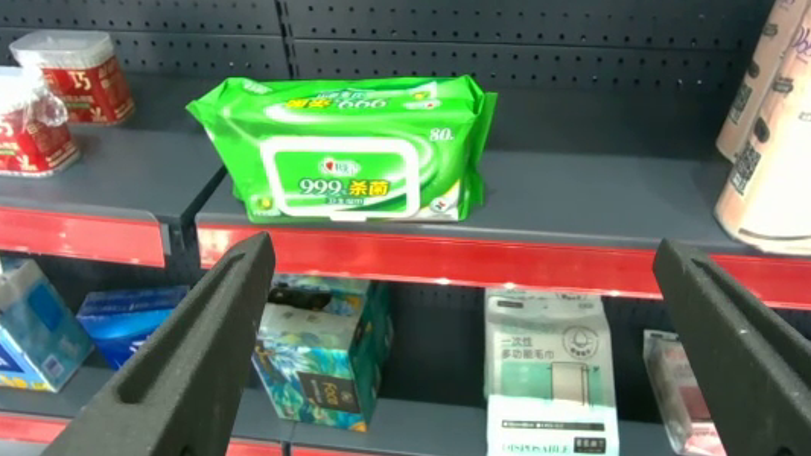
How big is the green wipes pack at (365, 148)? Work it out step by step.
Actual span ≈ 19.5 cm
Opposite edges: (218, 150), (483, 148)
Span in the image = sqrt((483 - 218)^2 + (150 - 148)^2) = 265 px
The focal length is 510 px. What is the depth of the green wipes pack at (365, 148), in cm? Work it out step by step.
Depth = focal length * actual span / span in the image = 510 * 19.5 / 265 = 37.5 cm
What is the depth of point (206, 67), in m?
0.620
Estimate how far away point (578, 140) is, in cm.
51.6
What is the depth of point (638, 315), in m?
0.834
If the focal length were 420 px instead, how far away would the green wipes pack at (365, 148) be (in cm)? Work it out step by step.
Depth = focal length * actual span / span in the image = 420 * 19.5 / 265 = 30.9 cm
